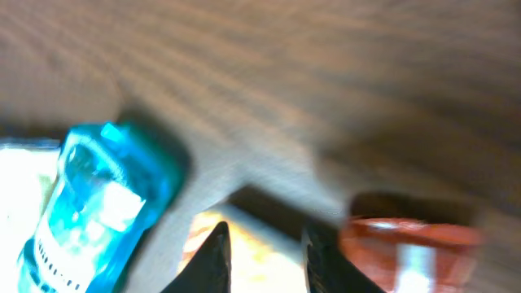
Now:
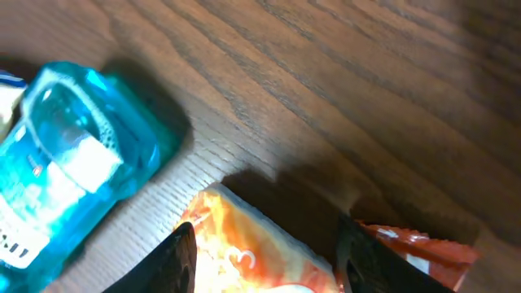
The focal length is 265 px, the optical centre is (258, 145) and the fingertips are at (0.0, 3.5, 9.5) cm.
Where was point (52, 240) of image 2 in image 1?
[97, 273]
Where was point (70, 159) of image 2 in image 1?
[99, 202]
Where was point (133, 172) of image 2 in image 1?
[149, 204]
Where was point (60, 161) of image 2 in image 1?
[91, 205]
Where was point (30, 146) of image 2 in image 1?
[68, 197]
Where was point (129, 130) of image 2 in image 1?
[140, 169]
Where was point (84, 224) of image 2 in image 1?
[120, 255]
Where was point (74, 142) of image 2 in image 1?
[100, 187]
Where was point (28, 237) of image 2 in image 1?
[78, 273]
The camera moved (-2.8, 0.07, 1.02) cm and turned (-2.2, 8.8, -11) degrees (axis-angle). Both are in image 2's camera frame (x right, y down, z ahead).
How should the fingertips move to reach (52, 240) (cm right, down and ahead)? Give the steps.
Match in image 1: (97, 273)
Lens distortion: small
Without the rotation = (97, 273) rotated by (2.2, -8.8, 11) degrees = (15, 235)
Disparity in x = 15 - 52 = -37 px
Pixels from centre = 15 - 258 = -243 px
Depth = (focal length · move right - pixels from centre · move ahead) / disparity = (265 · (-2.8) - (-243) · 1.02) / (-37) = (-742 - (-247.86)) / (-37) = -494.14 / (-37) = 13.4 cm
Right of the camera = (x - centre x) · depth / focal length = (52 - 258) · 13.4 / 265 = -10.4 cm
Down from the camera = (y - centre y) · depth / focal length = (240 - 145) · 13.4 / 265 = 4.8 cm
From the fingertips = (right, down, depth) - fingertips = (-10.4, 4.8, 13.4) - (0.0, 3.5, 9.5) = (-10.4, 1.3, 3.9) cm
Is that point where the fingertips would close? no
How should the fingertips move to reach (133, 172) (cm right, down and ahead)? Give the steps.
Match in image 1: (149, 204)
Lens distortion: small
Without the rotation = (149, 204) rotated by (2.2, -8.8, 11) degrees = (90, 170)
Disparity in x = 90 - 133 = -43 px
Pixels from centre = 90 - 258 = -168 px
Depth = (focal length · move right - pixels from centre · move ahead) / disparity = (265 · (-2.8) - (-168) · 1.02) / (-43) = (-742 - (-171.36)) / (-43) = -570.64 / (-43) = 13.3 cm
Right of the camera = (x - centre x) · depth / focal length = (133 - 258) · 13.3 / 265 = -6.3 cm
Down from the camera = (y - centre y) · depth / focal length = (172 - 145) · 13.3 / 265 = 1.4 cm
From the fingertips = (right, down, depth) - fingertips = (-6.3, 1.4, 13.3) - (0.0, 3.5, 9.5) = (-6.3, -2.1, 3.8) cm
Is that point where the fingertips would close? no
